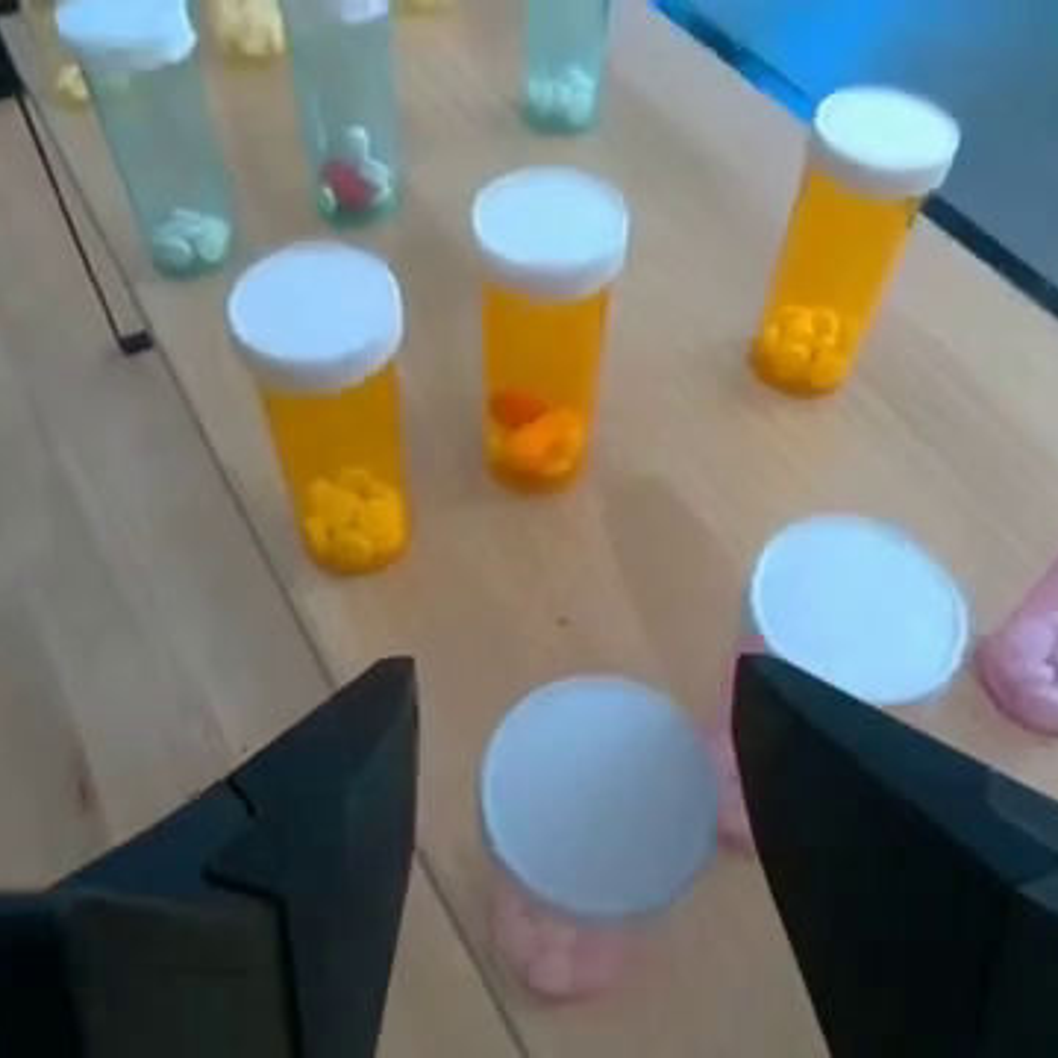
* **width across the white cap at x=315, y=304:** 2.6 centimetres
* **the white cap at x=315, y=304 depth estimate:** 14.5 centimetres
